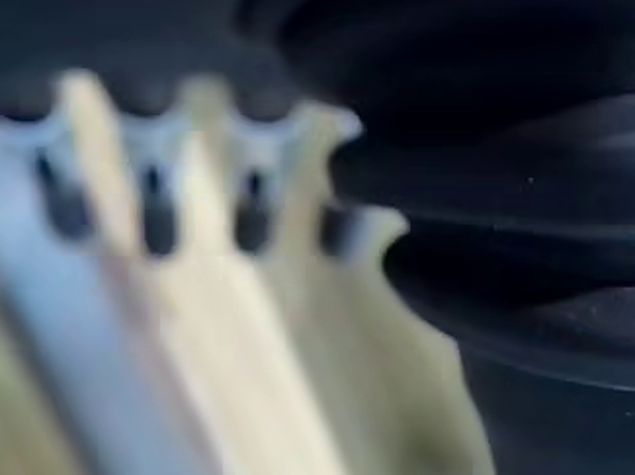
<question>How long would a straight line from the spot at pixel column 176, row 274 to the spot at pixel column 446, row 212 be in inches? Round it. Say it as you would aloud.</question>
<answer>six inches</answer>
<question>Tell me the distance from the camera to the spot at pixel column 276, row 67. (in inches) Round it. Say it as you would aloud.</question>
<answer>four inches</answer>
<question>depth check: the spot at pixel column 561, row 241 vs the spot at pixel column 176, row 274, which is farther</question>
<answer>the spot at pixel column 176, row 274</answer>
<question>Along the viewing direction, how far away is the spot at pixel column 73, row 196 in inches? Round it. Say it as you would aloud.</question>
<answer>six inches</answer>
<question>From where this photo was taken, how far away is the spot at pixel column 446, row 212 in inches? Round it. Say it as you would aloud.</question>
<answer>three inches</answer>
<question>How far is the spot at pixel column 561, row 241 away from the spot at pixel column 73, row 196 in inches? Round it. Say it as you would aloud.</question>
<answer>five inches</answer>
